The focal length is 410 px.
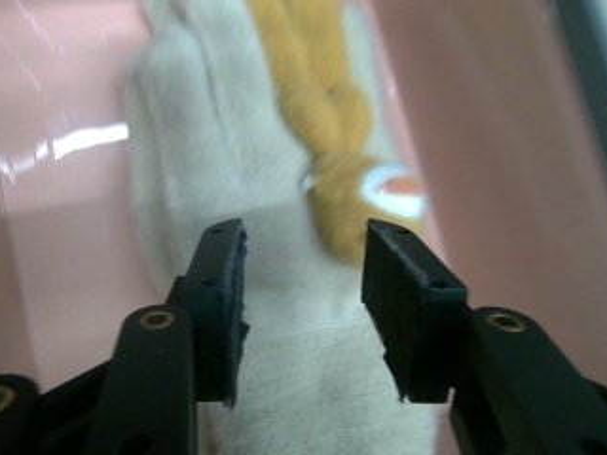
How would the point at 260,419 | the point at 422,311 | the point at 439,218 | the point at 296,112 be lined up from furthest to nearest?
the point at 439,218 → the point at 296,112 → the point at 260,419 → the point at 422,311

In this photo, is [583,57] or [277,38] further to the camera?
[277,38]

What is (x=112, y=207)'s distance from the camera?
158mm

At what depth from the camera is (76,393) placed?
2.38 inches

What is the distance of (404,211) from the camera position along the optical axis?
0.12 m

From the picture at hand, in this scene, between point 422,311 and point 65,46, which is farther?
point 65,46

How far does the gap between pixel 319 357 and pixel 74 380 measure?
8.2 cm

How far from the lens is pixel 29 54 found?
155 millimetres

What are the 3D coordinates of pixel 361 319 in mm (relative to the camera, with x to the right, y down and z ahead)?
(17, 27, 124)

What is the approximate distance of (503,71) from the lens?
15.2 cm

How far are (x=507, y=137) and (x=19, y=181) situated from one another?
0.601ft

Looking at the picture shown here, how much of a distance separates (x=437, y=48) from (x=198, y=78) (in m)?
0.10

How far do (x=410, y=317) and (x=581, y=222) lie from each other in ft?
0.30

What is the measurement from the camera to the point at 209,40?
0.15 m

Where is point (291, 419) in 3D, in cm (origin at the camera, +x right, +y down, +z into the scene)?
(-0.4, 5.9, 12.7)

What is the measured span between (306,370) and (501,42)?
0.13m

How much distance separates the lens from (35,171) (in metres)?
0.15

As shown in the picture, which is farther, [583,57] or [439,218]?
[439,218]

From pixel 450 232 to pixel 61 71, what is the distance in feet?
0.59

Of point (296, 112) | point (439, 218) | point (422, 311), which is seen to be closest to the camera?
point (422, 311)

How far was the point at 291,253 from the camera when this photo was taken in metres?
0.12

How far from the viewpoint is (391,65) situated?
20.3 cm

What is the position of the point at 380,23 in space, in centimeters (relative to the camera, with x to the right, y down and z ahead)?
(3.7, -9.9, 20.4)
